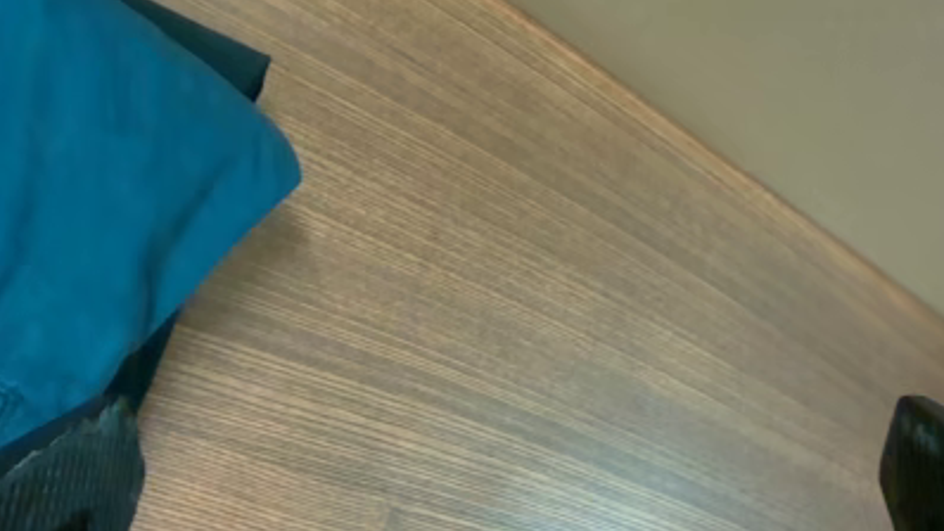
How far laterally do the gripper fingers have to travel to be aligned with the blue fabric @ column 39, row 164? Answer in metres.
0.139 to the left
Ignoring left-right and up-down, how far ahead of the fingers along the gripper's axis is the blue fabric @ column 39, row 164? Answer in metres.
0.129
